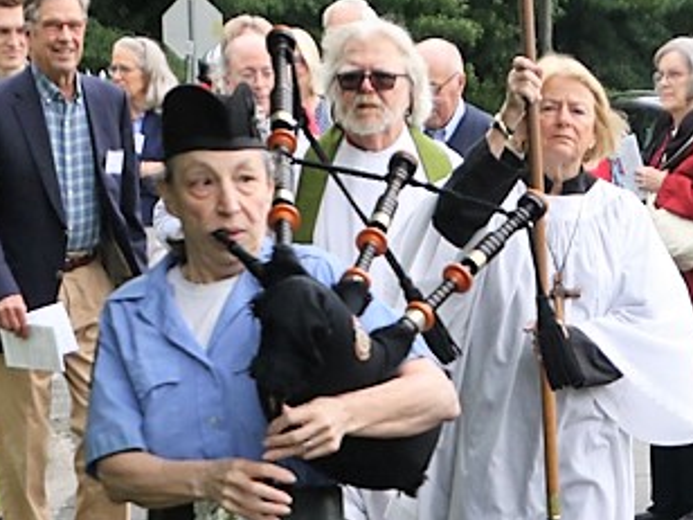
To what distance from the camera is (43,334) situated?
10.8 m

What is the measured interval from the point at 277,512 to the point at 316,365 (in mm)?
254

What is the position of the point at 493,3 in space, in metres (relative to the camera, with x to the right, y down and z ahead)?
(2.93, -5.10, 66.48)

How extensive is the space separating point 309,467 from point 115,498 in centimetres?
37

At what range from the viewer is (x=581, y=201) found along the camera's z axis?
8.48 m

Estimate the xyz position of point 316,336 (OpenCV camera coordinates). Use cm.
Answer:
(-5, 12, 548)

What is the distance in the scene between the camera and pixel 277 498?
5.56m

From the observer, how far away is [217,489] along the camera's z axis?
220 inches

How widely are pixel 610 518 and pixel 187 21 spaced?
32.8 metres

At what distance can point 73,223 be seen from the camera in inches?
441

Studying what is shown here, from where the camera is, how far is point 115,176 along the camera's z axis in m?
11.3

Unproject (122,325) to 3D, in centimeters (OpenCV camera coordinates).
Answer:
(-38, 11, 578)

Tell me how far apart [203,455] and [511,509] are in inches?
104

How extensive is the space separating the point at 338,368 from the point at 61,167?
5713mm

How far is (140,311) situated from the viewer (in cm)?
579

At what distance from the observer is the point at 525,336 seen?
8.32 m

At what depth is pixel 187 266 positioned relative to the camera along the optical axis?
586 cm
